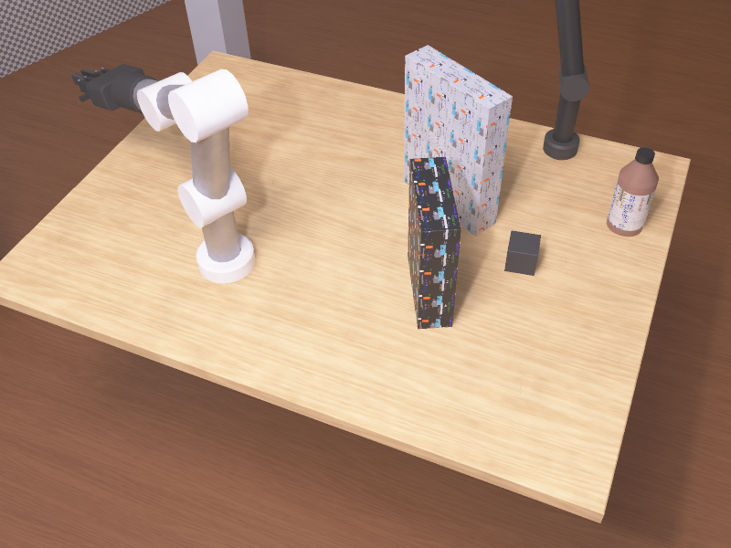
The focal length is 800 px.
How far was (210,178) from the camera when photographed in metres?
1.224

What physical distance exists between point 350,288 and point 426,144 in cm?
29.9

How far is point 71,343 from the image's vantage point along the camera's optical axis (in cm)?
224.6

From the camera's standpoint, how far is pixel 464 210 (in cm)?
144.9

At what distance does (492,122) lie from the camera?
4.205 feet

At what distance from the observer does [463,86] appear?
1.297 m

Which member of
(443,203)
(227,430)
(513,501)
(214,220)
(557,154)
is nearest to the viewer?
(443,203)

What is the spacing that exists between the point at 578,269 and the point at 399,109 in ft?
1.875

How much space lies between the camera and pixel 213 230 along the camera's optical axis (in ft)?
4.357

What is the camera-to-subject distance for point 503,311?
133.9cm

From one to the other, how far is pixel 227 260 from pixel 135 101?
1.109ft

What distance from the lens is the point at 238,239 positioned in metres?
1.379

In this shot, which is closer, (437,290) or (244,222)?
(437,290)

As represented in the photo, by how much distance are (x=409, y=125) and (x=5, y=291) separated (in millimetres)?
777

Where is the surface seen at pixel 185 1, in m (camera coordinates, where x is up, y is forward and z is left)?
(0.790, 2.306, 0.520)

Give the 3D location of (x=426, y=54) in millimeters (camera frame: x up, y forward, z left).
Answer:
(377, 1364, -104)

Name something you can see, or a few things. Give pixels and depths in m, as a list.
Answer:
- box [432, 242]: 1.170 m
- cube [523, 253]: 1.359 m
- bottle [633, 194]: 1.381 m

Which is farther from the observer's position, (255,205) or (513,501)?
(513,501)
